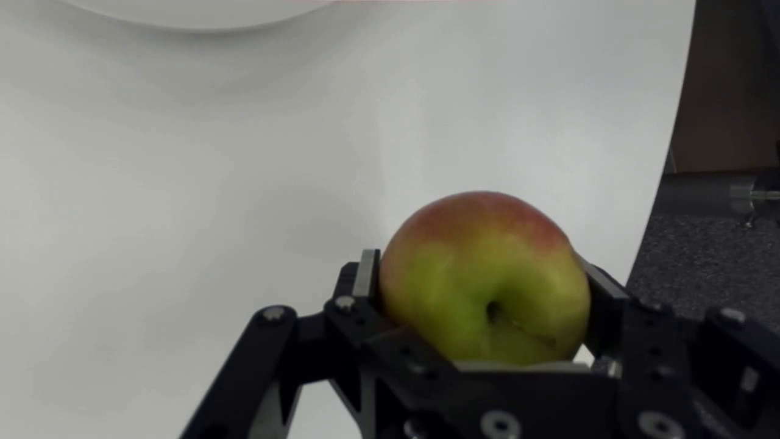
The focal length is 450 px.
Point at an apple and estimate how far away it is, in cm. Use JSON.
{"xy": [481, 275], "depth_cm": 12.6}
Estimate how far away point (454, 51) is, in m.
0.23
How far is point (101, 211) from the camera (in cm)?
20.0
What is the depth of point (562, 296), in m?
0.12
